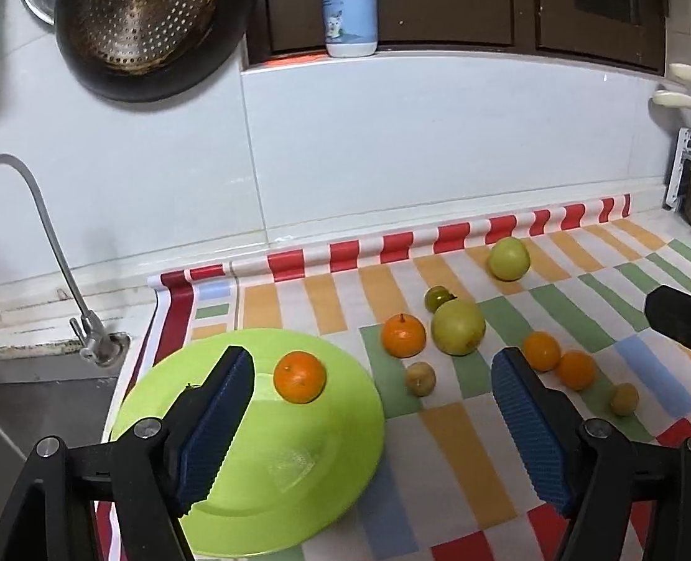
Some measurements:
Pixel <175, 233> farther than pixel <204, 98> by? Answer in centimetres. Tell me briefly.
7.6 cm.
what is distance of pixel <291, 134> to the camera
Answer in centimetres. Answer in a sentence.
I'd estimate 39.3 cm.
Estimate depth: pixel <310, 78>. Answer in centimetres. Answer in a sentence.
Pixel <310, 78> sits about 36.3 cm away.
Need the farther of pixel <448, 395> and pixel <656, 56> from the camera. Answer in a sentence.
Pixel <656, 56> is more distant.
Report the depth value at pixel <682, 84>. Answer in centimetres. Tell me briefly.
44.2 cm or so.
